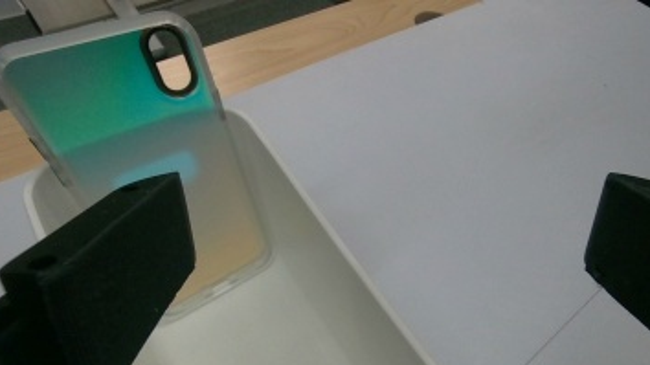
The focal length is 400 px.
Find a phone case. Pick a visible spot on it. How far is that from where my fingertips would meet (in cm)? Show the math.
Where the fingertips would meet: at (381, 203), depth: about 10.8 cm
Phone case: at (122, 127), depth: about 17.3 cm
Forward = object depth - fingertip depth = 17.3 - 10.8 = 6.5 cm
Right of the fingertips: about -11.0 cm
Down from the fingertips: about -3.6 cm
Straight-line distance = sqrt(forward^2 + right^2 + down^2) = sqrt(6.5^2 + (-11.0)^2 + (-3.6)^2) = 13.3 cm
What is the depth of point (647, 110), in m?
0.389
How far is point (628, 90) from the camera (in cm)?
40.3
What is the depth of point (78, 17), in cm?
128.7
